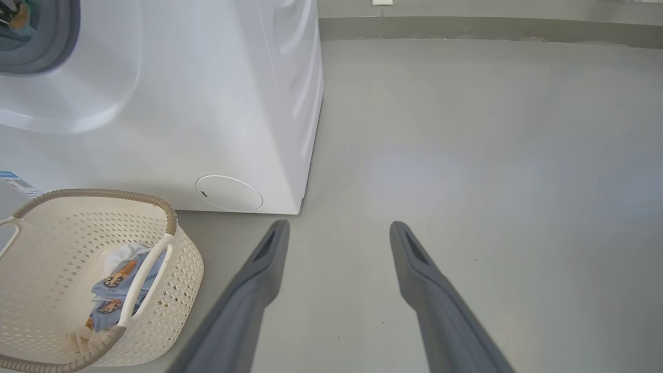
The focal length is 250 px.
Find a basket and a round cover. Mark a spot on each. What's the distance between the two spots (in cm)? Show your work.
Basket: pixel (103, 195), depth ≈ 36.6 cm
Round cover: pixel (229, 193), depth ≈ 41.6 cm
Difference in the image plane ≈ 17.0 cm
Depth difference = 41.6 − 36.6 = 5.0 cm
Distance = √(difference in the image plane² + depth difference²) = √(17.0² + 5.0²) = 17.7 cm
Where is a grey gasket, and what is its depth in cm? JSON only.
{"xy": [51, 47], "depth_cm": 24.2}
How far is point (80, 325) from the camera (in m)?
0.369
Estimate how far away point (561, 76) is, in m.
0.688
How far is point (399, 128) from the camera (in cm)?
59.8
